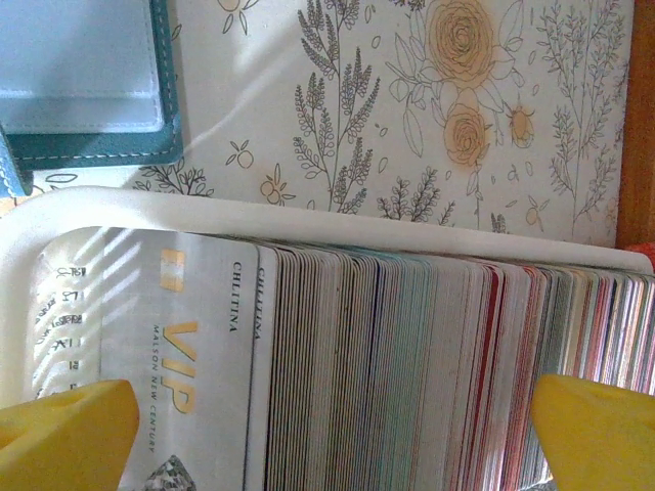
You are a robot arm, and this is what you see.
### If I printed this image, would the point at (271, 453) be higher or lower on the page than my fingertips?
lower

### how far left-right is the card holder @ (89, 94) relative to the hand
67 mm to the left

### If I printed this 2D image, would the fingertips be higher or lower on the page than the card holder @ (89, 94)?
lower

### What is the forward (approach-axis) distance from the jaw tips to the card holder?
47 mm

